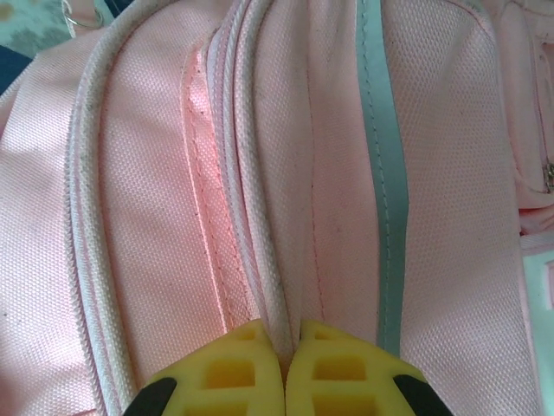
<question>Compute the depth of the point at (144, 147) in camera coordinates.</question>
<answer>Approx. 4.2 inches</answer>
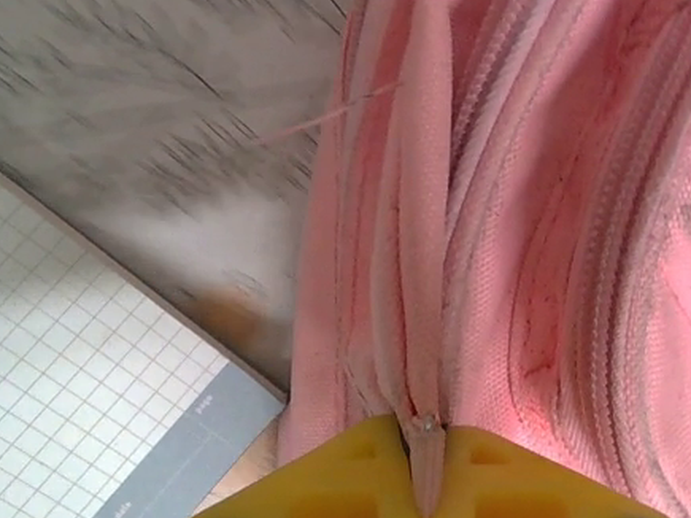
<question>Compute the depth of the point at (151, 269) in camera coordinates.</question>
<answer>Approx. 6.0 inches</answer>
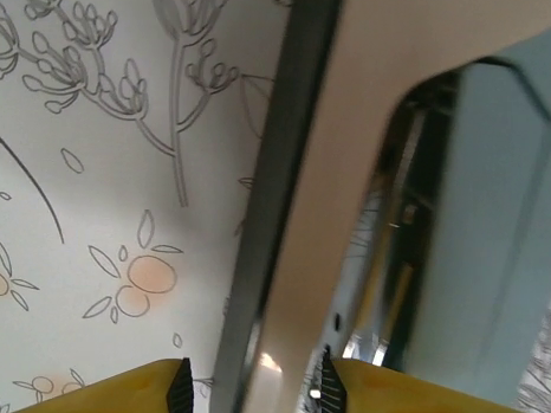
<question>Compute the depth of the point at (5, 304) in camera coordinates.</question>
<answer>Approx. 4.7 inches</answer>
